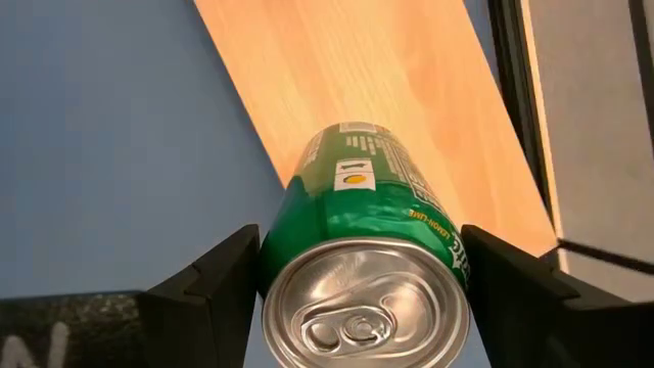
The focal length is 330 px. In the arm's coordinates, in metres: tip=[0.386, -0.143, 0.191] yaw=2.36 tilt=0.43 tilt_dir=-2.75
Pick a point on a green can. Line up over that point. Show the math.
Green can: at (363, 261)
Going straight down, the gripper lands at: (363, 242)
Offset right in the image ~ -0.009 m
Offset up in the image ~ -0.001 m
Image right, in the arm's axes = (cos(yaw), sin(yaw)) = (cos(2.36), sin(2.36)) = (-0.710, 0.704)
Image up, in the arm's axes = (-sin(yaw), cos(yaw)) = (-0.704, -0.710)
Move = offset right * image right + offset up * image up = -0.009 * (-0.710, 0.704) + (-0.001) * (-0.704, -0.710) = (0.007, -0.006) m
New position = tip + move = (0.386, -0.143) + (0.007, -0.006) = (0.393, -0.149) m
Distance to move = sqrt(0.007**2 + (-0.006)**2) = 0.009 m
Lined up before the move (within 0.02 m)? 0.009 < 0.02, so yes
